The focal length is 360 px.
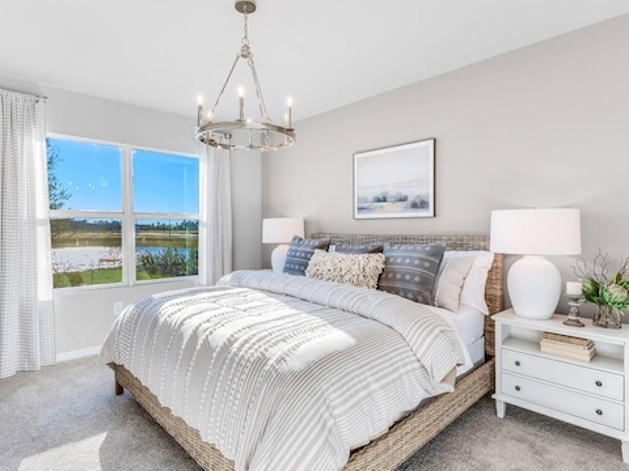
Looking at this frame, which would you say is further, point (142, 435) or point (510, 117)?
point (510, 117)

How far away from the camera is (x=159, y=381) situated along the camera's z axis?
6.30ft

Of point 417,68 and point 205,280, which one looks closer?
point 417,68

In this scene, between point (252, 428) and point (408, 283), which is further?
point (408, 283)

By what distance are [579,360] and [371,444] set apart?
1403 millimetres

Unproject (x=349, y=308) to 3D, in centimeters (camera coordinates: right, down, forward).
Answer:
(20, 43, 216)

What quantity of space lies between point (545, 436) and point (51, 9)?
12.8 feet

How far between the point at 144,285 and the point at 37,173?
1.49 m

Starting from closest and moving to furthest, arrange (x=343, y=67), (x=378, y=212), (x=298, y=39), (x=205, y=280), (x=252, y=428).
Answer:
1. (x=252, y=428)
2. (x=298, y=39)
3. (x=343, y=67)
4. (x=378, y=212)
5. (x=205, y=280)

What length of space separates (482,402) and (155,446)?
218cm

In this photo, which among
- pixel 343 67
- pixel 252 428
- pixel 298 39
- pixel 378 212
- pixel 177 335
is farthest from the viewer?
pixel 378 212

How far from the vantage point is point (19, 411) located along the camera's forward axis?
92.7 inches

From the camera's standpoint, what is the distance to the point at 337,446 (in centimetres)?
132

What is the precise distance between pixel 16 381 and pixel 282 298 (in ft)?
7.74

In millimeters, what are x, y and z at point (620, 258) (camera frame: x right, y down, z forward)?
(1908, 144, 2348)

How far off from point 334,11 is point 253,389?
2.15 meters

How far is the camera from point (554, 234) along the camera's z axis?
7.15ft

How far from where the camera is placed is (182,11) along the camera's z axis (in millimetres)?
2142

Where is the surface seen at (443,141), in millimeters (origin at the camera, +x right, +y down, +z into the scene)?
(1098, -801, 3144)

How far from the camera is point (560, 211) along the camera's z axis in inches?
86.0

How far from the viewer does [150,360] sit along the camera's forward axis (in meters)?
2.04

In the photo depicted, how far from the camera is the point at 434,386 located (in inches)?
73.2

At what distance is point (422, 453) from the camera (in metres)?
2.01
